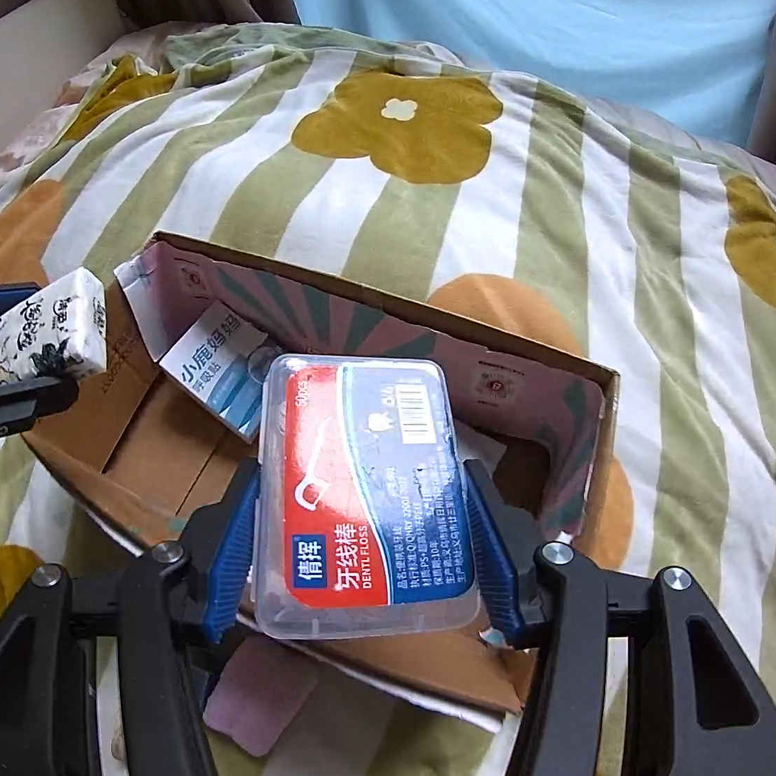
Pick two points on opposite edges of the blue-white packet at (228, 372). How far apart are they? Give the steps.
Actual span ≈ 6.7 cm
Edges: (201, 403), (264, 333)
Span in pixels = √((264 - 201)² + (403 - 333)²) = 94 px
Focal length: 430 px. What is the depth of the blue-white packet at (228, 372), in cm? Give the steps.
Depth = focal length · actual span / span in pixels = 430 · 6.7 / 94 = 30.6 cm
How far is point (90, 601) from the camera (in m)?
0.06
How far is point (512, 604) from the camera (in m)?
0.07
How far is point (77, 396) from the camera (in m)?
0.15
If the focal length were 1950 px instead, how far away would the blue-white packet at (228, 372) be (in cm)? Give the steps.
Depth = focal length · actual span / span in pixels = 1950 · 6.7 / 94 = 139.0 cm
